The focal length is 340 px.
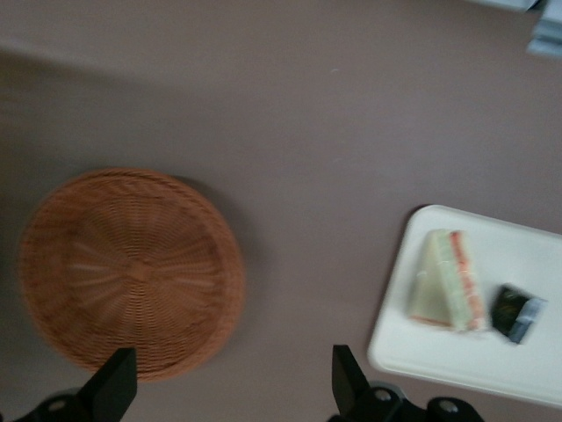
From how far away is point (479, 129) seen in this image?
48.1 centimetres

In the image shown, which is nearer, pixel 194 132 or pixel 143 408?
pixel 194 132

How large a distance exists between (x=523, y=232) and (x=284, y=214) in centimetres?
35.8

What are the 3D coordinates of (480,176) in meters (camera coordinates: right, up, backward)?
(0.286, 0.057, -0.491)

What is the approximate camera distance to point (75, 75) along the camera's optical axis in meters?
0.453

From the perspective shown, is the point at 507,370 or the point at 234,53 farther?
the point at 507,370

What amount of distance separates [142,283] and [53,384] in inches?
8.65

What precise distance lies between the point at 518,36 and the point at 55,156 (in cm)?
65.6

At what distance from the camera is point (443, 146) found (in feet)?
1.583

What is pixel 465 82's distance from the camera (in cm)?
47.1

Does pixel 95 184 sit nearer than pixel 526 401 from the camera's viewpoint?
Yes

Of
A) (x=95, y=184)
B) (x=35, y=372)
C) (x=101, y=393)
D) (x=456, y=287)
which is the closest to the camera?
(x=101, y=393)

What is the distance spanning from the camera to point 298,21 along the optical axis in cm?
45.3

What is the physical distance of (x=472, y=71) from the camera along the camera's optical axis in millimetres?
469

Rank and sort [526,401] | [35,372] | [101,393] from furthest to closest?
[526,401], [35,372], [101,393]

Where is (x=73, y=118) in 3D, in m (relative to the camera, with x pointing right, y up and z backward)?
(-0.286, 0.132, -0.460)

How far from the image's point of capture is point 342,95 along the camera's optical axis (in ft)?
1.536

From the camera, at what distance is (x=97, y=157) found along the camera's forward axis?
0.469 metres

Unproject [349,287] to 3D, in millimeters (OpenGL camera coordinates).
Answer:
(99, -107, -509)

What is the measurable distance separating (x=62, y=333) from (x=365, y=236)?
0.443 meters

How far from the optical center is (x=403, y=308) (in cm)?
51.4

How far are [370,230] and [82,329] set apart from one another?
0.433 m

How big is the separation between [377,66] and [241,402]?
21.11 inches
